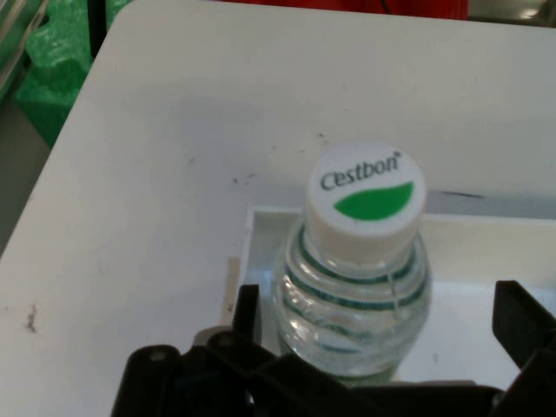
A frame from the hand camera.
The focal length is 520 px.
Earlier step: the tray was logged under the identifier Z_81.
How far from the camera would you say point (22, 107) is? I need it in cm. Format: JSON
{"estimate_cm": 56.1}
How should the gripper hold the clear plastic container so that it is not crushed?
Grip its sides gently.
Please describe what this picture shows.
A clear plastic Cestbon bottle stands in a white tray on a scuffed white surface, with black gripper parts in the foreground and green and red items at the far edges.
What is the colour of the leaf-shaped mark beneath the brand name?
The leaf-shaped mark is green.
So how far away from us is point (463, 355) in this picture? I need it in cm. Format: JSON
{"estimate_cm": 29.9}
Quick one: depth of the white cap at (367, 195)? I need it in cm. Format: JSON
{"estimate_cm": 13.7}
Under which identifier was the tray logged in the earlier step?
The tray was logged under the identifier Z_81.
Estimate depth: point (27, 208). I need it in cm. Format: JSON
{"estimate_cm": 37.0}
